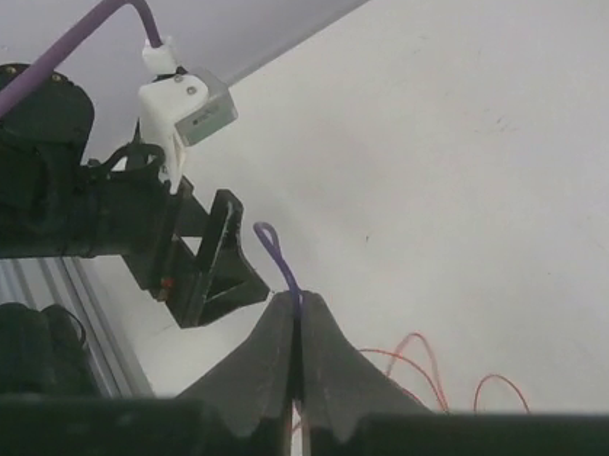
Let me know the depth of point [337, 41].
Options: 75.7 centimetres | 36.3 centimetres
75.7 centimetres
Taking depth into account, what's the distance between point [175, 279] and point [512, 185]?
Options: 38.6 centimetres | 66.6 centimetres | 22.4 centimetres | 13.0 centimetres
38.6 centimetres
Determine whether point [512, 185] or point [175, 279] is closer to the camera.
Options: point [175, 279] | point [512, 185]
point [175, 279]
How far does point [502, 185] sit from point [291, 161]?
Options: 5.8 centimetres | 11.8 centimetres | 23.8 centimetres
23.8 centimetres
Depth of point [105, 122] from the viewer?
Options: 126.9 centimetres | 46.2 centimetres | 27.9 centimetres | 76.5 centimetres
76.5 centimetres
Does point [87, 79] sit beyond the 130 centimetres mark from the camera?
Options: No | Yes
No
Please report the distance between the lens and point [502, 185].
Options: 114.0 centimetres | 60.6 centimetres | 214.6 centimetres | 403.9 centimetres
60.6 centimetres
